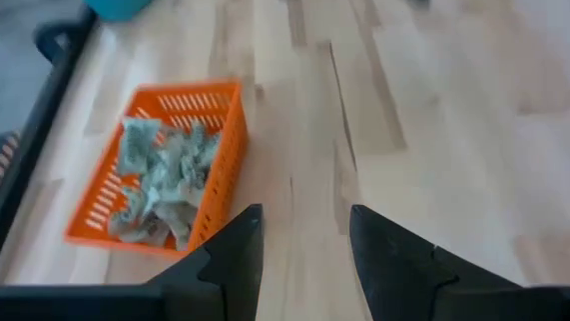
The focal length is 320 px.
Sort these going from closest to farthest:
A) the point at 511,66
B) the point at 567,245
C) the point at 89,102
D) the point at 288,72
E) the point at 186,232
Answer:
the point at 567,245 → the point at 186,232 → the point at 511,66 → the point at 288,72 → the point at 89,102

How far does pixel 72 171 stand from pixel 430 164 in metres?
0.362

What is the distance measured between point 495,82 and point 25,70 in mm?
2809

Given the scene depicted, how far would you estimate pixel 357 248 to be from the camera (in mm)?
97

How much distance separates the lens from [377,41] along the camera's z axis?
335 millimetres

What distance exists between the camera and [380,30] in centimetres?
34.2

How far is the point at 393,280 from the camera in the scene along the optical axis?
7.5 centimetres

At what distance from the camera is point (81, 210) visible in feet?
0.808

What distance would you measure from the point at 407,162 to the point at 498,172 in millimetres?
63

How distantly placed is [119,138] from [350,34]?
25.6 centimetres

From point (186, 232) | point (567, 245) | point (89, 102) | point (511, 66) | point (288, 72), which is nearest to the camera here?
point (567, 245)

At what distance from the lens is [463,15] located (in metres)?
0.324

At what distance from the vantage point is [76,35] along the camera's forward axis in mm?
476

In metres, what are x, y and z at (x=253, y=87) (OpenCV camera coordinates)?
(-0.034, -0.078, 0.347)

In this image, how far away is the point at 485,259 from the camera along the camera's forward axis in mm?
211

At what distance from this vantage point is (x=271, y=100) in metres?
0.331

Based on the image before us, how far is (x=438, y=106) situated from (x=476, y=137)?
0.135 ft

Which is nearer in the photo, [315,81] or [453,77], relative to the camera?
[453,77]

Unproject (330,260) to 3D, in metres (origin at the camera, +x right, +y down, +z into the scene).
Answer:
(0.033, 0.072, 0.235)

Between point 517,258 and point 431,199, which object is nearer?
point 517,258

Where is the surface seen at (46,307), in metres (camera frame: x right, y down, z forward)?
(-0.026, 0.016, 0.034)

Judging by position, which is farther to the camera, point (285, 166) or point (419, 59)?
point (419, 59)

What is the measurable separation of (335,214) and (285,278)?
62 mm
